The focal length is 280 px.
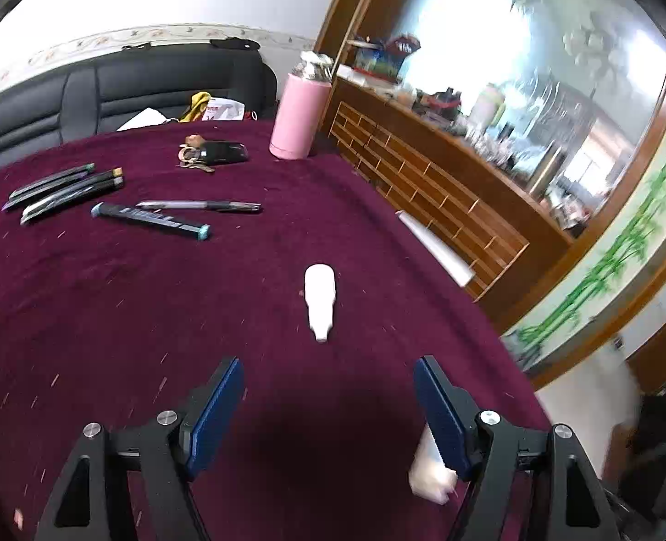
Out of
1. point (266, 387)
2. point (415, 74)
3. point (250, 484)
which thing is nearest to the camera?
point (250, 484)

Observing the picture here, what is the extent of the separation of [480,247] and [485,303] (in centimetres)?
19.2

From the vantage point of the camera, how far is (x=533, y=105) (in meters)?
0.631

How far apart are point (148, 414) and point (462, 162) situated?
90.6cm

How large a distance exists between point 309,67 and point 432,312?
37.8 cm

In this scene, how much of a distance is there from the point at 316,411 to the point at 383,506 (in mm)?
92

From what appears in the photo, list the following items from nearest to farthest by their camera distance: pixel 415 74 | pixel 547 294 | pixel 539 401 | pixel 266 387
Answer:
1. pixel 266 387
2. pixel 539 401
3. pixel 547 294
4. pixel 415 74

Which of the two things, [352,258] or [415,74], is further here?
[415,74]

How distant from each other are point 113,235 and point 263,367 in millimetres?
207

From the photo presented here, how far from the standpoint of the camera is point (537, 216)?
63.0 cm

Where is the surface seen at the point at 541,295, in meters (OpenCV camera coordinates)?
(0.642, 0.063, 0.691)

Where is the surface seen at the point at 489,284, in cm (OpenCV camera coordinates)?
(50.4, 3.7, 80.6)

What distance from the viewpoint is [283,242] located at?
0.298 metres

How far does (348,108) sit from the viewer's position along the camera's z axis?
1079mm

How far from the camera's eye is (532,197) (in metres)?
0.662

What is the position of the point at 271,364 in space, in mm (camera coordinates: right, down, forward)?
(-46, 71, 202)

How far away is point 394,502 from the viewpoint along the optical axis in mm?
150

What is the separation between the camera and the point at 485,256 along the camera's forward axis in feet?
2.586

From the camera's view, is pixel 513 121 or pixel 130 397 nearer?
pixel 130 397

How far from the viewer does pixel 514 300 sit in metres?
0.760

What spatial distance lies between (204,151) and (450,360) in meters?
0.408

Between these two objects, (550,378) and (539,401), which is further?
(550,378)

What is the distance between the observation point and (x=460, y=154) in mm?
744
